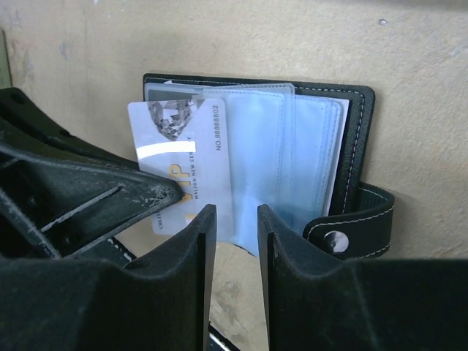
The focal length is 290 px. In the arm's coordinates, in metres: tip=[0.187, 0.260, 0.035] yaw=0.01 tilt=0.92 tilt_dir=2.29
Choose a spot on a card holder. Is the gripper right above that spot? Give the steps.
Card holder: at (356, 229)
Where the gripper would land: (253, 203)
Gap right in the picture ≈ 0.061 m
Gap up in the picture ≈ 0.006 m (measured parallel to the ground, though from here the point appears below the landing spot)
Picture right, in the arm's axes = (cos(yaw), sin(yaw)) = (cos(0.01), sin(0.01)) = (1.000, 0.010)
Picture up, in the arm's axes = (-sin(yaw), cos(yaw)) = (-0.010, 1.000)
Move = gap right × picture right + gap up × picture up = 0.061 × (1.000, 0.010) + 0.006 × (-0.010, 1.000) = (0.061, 0.007) m
New position = tip + move = (0.187, 0.260) + (0.061, 0.007) = (0.248, 0.267) m
Distance to move = √(0.061² + 0.007²) = 0.061 m
Lined up (within 0.02 m)? 0.061 ≥ 0.02, so no
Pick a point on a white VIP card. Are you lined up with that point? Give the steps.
White VIP card: at (179, 134)
Where the gripper would land: (253, 203)
Gap right in the picture ≈ -0.037 m
Gap up in the picture ≈ 0.037 m
Picture right, in the arm's axes = (cos(yaw), sin(yaw)) = (cos(0.01), sin(0.01)) = (1.000, 0.010)
Picture up, in the arm's axes = (-sin(yaw), cos(yaw)) = (-0.010, 1.000)
Move = gap right × picture right + gap up × picture up = -0.037 × (1.000, 0.010) + 0.037 × (-0.010, 1.000) = (-0.037, 0.037) m
New position = tip + move = (0.187, 0.260) + (-0.037, 0.037) = (0.150, 0.297) m
Distance to move = √((-0.037)² + 0.037²) = 0.052 m
Lined up (within 0.02 m)? 0.052 ≥ 0.02, so no
